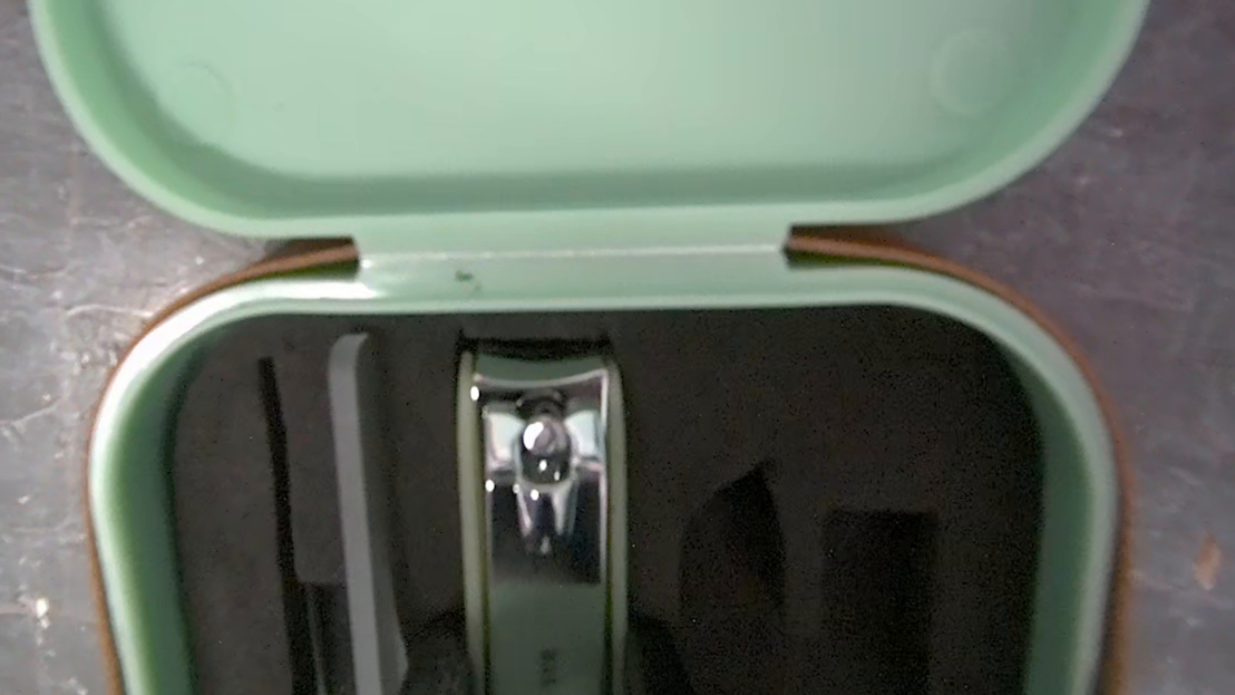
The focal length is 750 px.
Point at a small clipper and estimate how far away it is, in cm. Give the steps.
Position in the image: (536, 409)
Edge pixels: (470, 648), (624, 644)
Apparent span = √((624 - 470)² + (648 - 644)²) = 154 px
Physical span ≈ 1.8 cm
Depth = focal length · physical span / apparent span = 750 · 1.8 / 154 = 8.8 cm
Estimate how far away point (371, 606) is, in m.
0.090
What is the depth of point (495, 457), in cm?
8.3
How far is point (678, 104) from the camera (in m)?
0.083
